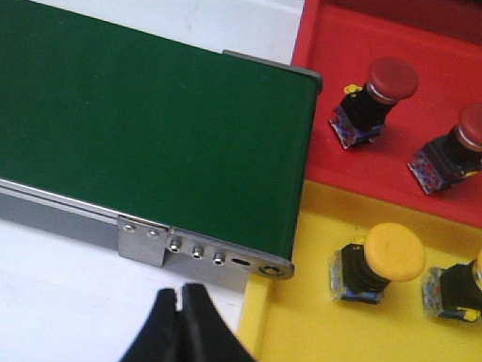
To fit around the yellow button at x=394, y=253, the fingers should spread 4 centimeters.
